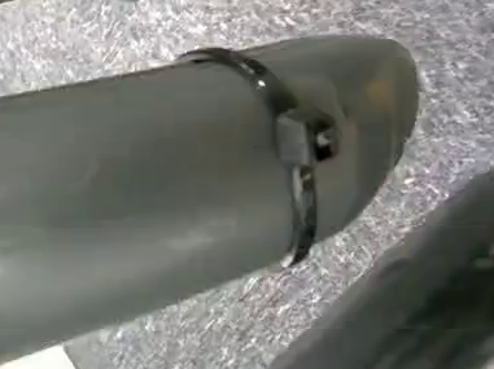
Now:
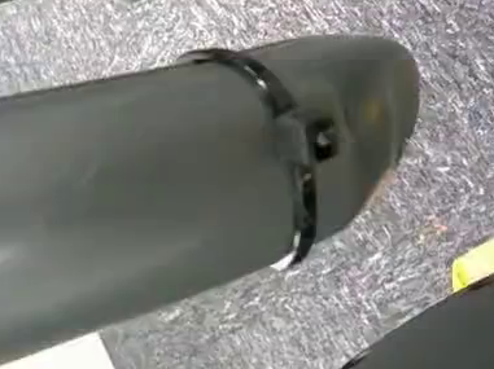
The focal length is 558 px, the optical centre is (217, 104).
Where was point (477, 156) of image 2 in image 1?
[437, 163]
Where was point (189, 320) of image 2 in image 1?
out of view
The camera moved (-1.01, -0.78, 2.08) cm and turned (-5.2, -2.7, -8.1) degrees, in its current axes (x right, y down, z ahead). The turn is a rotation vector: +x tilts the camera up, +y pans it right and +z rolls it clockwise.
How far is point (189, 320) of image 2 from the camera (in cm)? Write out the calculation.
Match in image 1: out of view, so can't triangulate
Depth ≈ 84.1 cm
